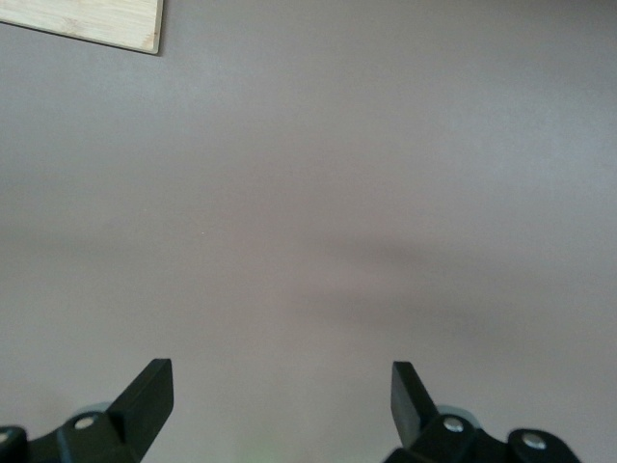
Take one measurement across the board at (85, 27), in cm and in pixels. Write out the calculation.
Physical span ≈ 15.9 cm
Edge pixels: (27, 27), (159, 27)
Span in the image = 159 - 27 = 132 px
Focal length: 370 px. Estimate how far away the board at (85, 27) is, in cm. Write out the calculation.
Distance from the camera = focal length * physical span / span in the image = 370 * 15.9 / 132 = 44.6 cm
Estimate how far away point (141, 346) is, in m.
0.565
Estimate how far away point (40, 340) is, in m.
0.556
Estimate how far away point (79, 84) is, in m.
0.474
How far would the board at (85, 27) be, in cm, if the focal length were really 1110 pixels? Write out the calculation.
Distance from the camera = focal length * physical span / span in the image = 1110 * 15.9 / 132 = 133.7 cm
